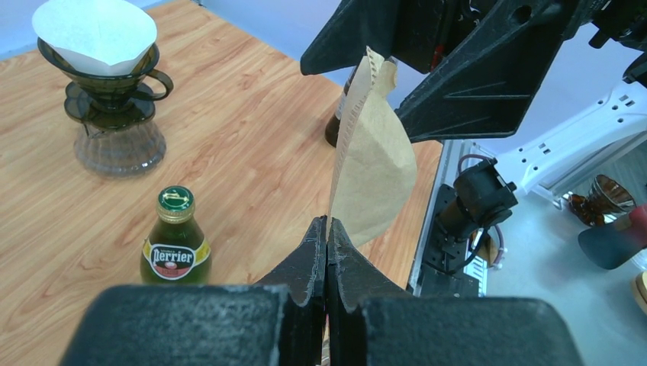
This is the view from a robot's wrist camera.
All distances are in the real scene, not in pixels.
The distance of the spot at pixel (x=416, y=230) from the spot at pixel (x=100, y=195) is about 18.7 inches.
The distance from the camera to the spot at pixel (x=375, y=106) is 5.2 inches.
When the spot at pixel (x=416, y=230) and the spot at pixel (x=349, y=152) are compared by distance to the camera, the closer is the spot at pixel (x=349, y=152).
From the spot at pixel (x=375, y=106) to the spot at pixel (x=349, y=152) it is 0.8 inches.
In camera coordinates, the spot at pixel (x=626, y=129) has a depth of 16.1 inches.
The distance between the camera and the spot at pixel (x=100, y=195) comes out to 16.6 inches.
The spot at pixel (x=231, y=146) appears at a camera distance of 21.6 inches.
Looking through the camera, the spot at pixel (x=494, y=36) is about 5.8 inches away.
